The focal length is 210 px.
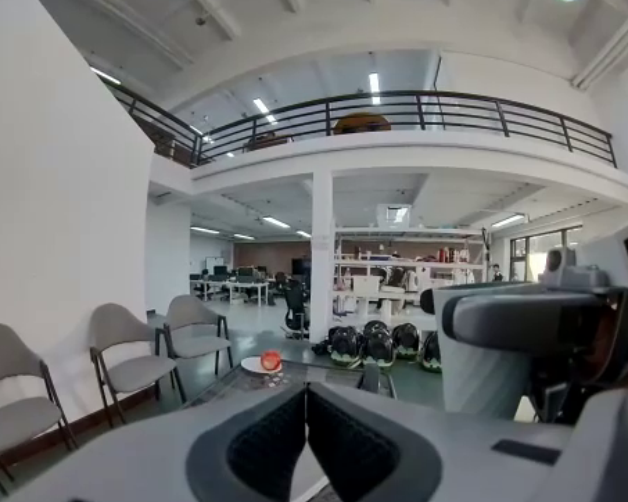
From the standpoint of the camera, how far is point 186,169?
10.881ft

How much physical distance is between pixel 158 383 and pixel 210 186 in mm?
3073

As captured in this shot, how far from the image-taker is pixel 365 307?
9.701ft

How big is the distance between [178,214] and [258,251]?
2.703 metres

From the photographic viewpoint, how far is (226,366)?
187.7 cm

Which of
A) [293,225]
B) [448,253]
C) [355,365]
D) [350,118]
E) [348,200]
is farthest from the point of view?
[293,225]

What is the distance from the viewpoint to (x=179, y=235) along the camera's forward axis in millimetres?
4441

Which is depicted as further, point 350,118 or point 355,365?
point 350,118

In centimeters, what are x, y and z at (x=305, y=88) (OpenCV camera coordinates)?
(-17.4, -432.6, 494.2)

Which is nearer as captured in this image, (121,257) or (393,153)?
(121,257)

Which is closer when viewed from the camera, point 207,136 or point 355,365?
point 355,365

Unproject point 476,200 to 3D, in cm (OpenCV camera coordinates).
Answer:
(326.4, -110.7, 369.6)

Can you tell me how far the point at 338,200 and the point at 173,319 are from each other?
3.888 m

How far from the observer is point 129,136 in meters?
1.124

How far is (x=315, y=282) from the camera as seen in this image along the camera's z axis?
103.28 inches

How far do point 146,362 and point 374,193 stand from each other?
420.4 cm

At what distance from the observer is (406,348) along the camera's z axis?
6.904ft

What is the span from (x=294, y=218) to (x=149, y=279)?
3762 mm

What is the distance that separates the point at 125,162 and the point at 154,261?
11.214ft

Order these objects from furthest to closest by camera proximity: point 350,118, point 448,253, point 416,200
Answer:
point 416,200, point 350,118, point 448,253

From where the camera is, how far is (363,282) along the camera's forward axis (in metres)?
2.595

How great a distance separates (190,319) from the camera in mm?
1541

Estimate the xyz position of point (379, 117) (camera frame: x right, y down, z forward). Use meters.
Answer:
(0.975, -2.022, 2.890)
